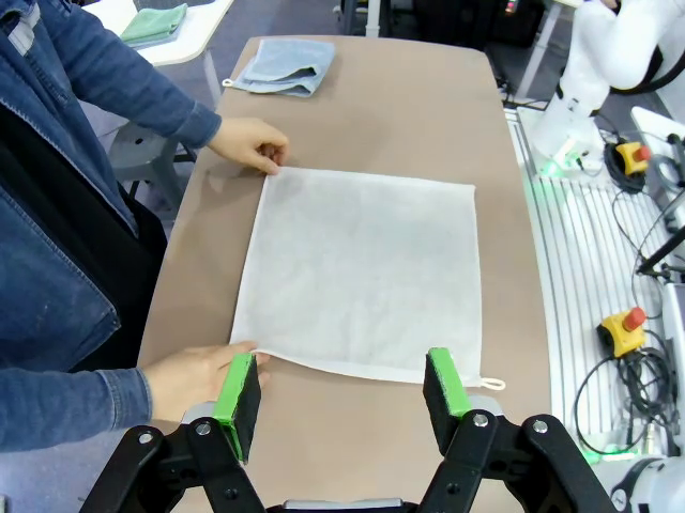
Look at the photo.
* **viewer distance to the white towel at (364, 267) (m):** 0.572
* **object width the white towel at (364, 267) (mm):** 356
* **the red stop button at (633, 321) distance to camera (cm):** 57.5
